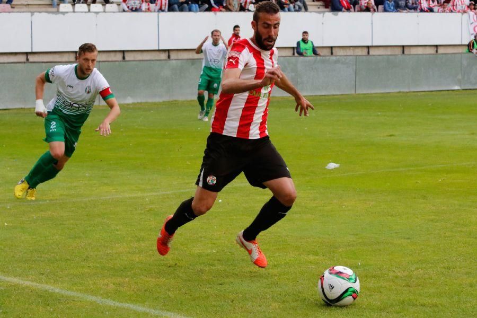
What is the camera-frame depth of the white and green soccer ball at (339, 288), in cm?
589.5
